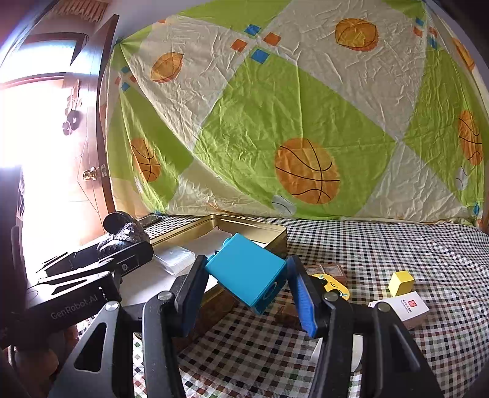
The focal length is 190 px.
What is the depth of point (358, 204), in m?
0.399
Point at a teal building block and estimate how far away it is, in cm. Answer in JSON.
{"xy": [246, 272], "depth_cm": 10.0}
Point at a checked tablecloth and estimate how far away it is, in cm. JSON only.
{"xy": [382, 245], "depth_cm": 30.4}
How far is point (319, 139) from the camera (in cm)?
38.0
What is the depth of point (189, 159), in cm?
52.9
